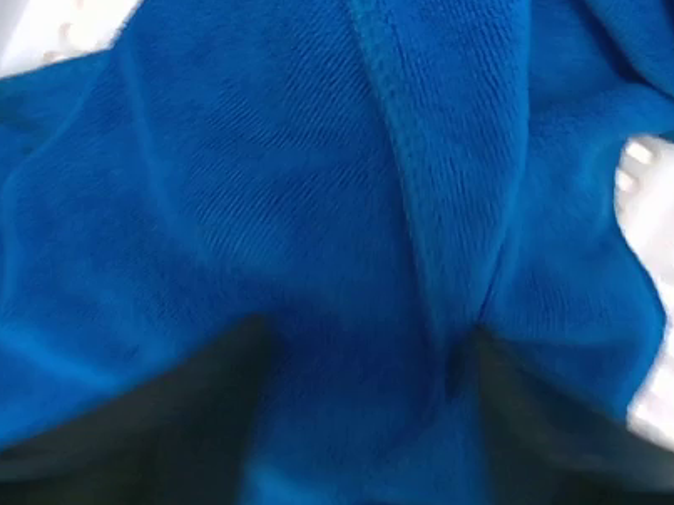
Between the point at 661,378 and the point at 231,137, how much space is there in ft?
0.496

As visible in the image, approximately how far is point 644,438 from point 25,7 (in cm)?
19.8

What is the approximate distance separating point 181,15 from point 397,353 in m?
0.085

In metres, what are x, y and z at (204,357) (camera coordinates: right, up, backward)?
(-0.023, -0.018, -0.116)

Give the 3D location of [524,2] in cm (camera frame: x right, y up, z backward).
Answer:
(3.7, 5.0, -12.8)

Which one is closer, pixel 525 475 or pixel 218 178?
pixel 525 475

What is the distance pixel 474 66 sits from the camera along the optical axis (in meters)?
0.129

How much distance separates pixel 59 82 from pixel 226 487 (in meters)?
0.128

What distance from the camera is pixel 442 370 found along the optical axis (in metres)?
0.139

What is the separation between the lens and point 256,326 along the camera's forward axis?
0.136 m

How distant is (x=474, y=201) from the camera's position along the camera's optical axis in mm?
131

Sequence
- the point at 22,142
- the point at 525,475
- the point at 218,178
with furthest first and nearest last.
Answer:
the point at 22,142
the point at 218,178
the point at 525,475

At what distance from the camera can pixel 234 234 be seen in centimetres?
13.6

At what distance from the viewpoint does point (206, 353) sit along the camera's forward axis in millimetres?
118

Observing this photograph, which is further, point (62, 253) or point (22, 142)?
point (22, 142)

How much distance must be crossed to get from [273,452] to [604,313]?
0.080 meters

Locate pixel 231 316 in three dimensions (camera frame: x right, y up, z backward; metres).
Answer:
(-0.022, -0.014, -0.141)

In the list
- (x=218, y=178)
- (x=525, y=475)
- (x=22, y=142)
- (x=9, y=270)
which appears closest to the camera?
(x=525, y=475)

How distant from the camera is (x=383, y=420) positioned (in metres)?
0.143

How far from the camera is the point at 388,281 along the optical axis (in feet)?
0.451

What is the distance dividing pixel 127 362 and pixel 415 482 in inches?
2.72

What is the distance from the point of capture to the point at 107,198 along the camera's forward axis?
0.150m
